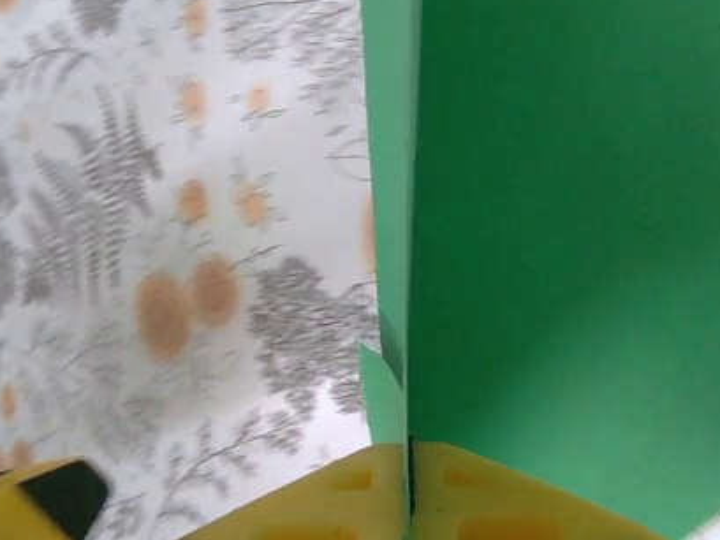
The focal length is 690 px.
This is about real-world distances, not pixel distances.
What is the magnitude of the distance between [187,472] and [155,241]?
0.337 ft

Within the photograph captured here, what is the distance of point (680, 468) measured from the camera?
0.16 metres

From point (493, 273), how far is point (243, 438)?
0.507 ft

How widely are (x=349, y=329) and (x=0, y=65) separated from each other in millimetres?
303

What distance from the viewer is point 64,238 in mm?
372

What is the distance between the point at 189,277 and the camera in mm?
302

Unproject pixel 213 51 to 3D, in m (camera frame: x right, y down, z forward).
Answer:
(-0.060, -0.090, 0.280)

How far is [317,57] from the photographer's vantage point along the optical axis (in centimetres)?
24.2

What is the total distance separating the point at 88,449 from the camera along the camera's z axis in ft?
1.21

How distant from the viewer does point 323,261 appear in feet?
0.82

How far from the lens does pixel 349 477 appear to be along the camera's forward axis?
0.08 m

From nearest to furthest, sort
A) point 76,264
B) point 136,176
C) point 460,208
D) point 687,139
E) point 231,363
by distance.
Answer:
point 687,139, point 460,208, point 231,363, point 136,176, point 76,264

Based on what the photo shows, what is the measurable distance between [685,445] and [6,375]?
0.40 meters

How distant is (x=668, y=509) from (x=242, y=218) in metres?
0.18

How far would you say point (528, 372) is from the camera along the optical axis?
171 mm

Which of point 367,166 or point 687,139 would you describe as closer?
point 687,139

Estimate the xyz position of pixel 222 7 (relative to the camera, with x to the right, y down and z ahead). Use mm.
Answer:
(-56, -106, 274)

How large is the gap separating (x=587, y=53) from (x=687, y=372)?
79 mm

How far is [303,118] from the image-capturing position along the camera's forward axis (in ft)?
0.82

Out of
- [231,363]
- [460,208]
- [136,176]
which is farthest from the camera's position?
[136,176]

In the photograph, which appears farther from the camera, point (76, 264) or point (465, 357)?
point (76, 264)

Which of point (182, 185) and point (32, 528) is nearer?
point (32, 528)

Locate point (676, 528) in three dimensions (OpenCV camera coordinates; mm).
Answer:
(77, 62, 166)
